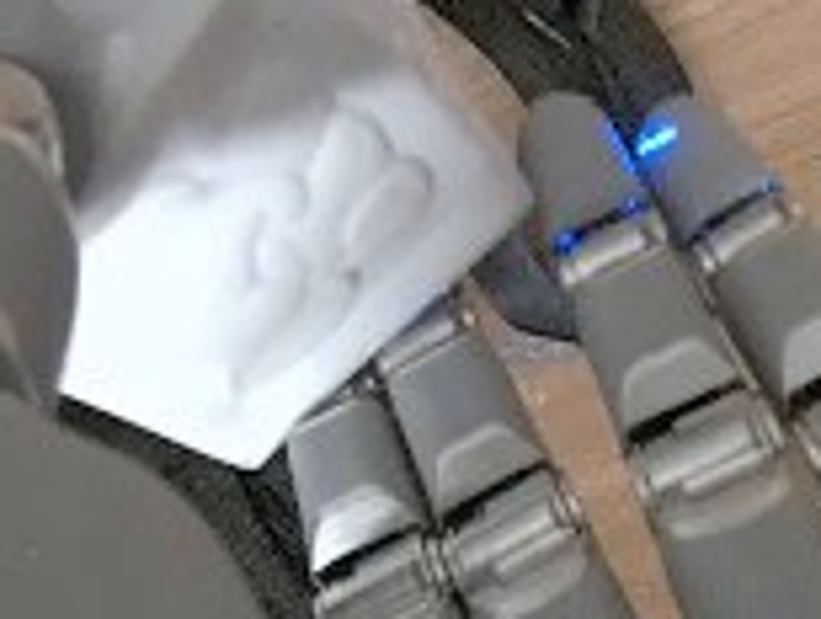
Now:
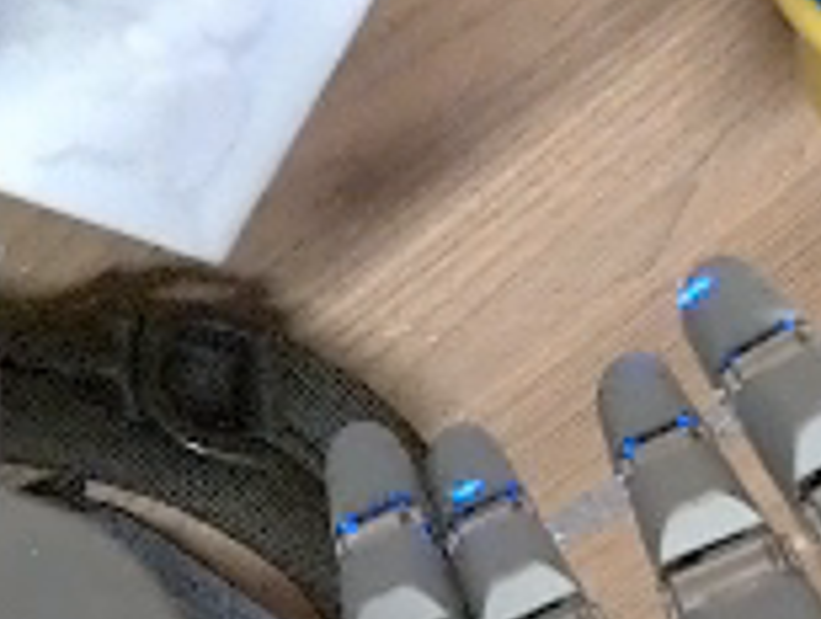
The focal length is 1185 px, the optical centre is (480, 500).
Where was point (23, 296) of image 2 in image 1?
out of view
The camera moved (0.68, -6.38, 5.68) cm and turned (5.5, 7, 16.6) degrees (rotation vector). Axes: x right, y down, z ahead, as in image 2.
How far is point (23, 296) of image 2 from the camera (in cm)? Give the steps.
Same point in image 1: out of view, so can't triangulate
Depth: about 25.0 cm
